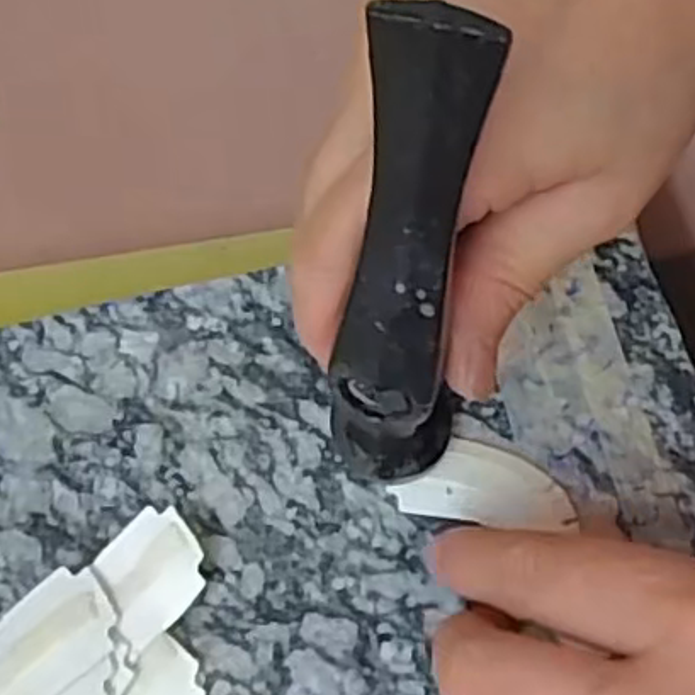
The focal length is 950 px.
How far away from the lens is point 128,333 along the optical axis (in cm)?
29.7

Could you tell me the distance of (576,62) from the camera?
0.181m

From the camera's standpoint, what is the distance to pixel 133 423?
287 mm

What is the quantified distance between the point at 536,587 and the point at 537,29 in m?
0.119

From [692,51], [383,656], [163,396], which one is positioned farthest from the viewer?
[163,396]

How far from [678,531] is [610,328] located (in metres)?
0.061

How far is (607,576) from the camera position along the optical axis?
7.98 inches

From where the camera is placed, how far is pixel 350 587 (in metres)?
0.266

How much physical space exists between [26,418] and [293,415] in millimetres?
80

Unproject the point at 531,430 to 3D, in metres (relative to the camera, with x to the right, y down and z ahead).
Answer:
(0.053, 0.023, 0.276)

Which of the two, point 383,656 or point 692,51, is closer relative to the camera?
point 692,51

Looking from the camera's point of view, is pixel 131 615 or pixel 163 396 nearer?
pixel 131 615

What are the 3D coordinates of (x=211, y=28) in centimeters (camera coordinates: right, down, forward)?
(-5.6, -13.2, 38.2)

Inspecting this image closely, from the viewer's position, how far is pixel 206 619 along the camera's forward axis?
0.872 ft

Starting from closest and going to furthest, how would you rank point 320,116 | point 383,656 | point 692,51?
point 692,51, point 383,656, point 320,116

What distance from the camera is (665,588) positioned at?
7.66 inches

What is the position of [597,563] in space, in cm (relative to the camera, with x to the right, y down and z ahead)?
(5.4, 4.5, 20.7)

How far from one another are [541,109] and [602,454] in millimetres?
125

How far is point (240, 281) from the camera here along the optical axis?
300 mm

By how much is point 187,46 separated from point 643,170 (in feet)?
0.798

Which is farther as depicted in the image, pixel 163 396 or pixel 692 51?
pixel 163 396

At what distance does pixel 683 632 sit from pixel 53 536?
0.565 ft

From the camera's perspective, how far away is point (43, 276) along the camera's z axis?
1.067ft
